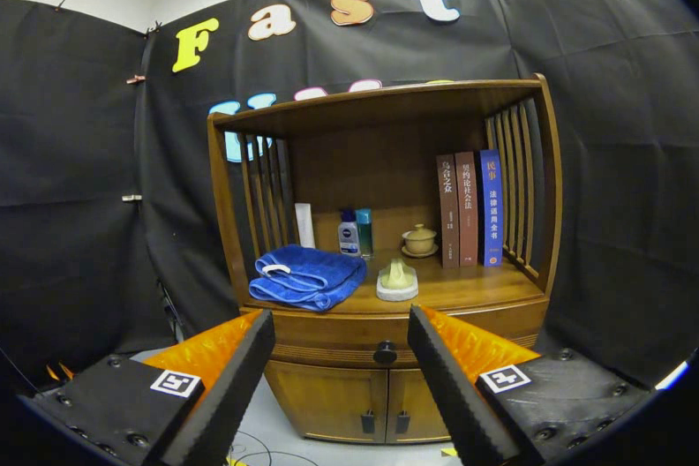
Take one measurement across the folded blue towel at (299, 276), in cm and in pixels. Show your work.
Physical size ≈ 19.5 cm
Edges: (255, 268), (357, 288)
Apparent size = √((357 - 255)² + (288 - 268)²) = 104 px
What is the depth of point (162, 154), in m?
1.197
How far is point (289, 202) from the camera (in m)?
0.759
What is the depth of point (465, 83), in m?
0.367
